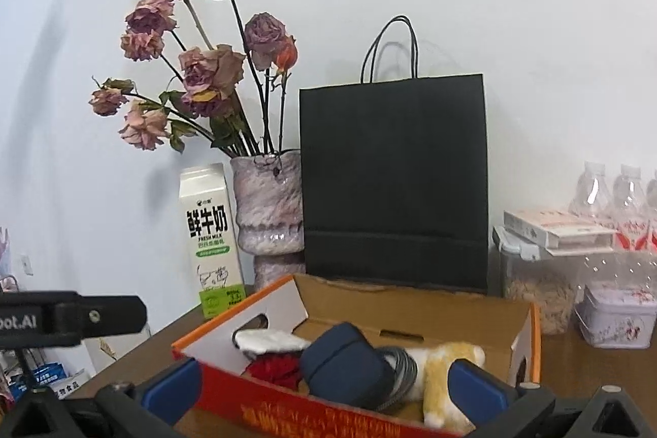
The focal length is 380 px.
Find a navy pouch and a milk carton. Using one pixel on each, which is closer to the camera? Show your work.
Navy pouch: pixel (346, 369), depth ≈ 31.3 cm
Milk carton: pixel (216, 242), depth ≈ 54.2 cm
Compare the depths: 31.3 < 54.2
Answer: navy pouch
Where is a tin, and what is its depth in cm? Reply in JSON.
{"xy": [622, 315], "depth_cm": 36.2}
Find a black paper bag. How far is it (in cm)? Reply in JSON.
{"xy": [396, 181], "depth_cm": 45.6}
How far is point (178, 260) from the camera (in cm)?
80.3
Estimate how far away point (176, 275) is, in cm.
82.0
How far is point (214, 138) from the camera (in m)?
0.522
